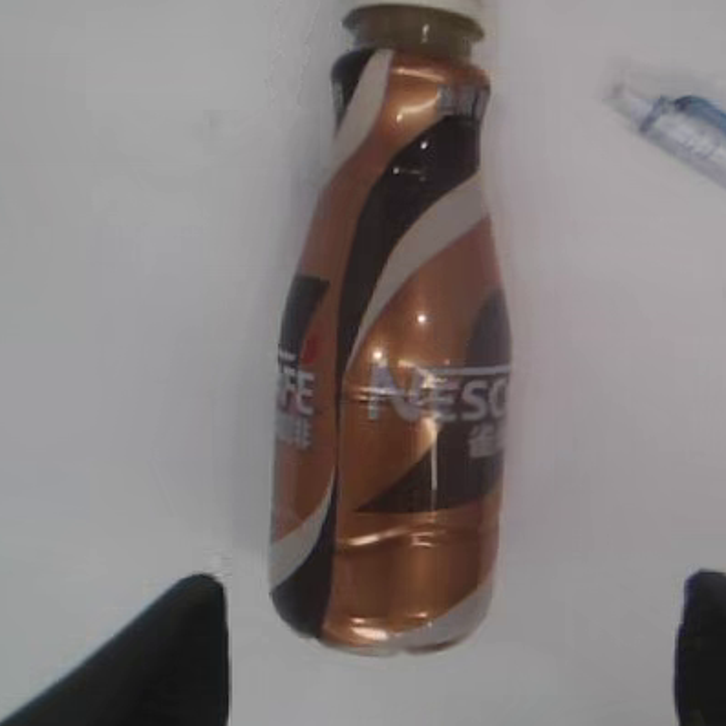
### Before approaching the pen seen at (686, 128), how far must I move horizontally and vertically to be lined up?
Go 6.2 cm to the right and 5.4 cm up.

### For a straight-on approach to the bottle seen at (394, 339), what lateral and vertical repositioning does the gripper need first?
The offset is 1.2 cm to the left and 1.5 cm up.

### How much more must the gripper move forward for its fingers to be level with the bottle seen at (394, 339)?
Approximately 8.8 cm.

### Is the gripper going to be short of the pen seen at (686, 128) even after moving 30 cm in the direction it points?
No.

